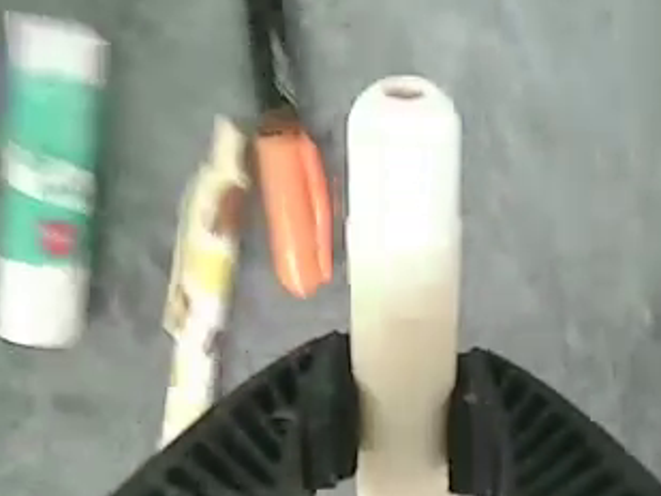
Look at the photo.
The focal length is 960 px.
### How far away from the viewer does point (22, 114) sit?
255 mm.

### Which has the lower depth value, point (247, 473) or point (185, 116)?
Point (247, 473).

### What's the distance to point (140, 120) from the camera position?
267 mm.

### How far into the scene is point (503, 80), counting from the camera?
254 mm.

### depth of point (84, 261)
267 mm.

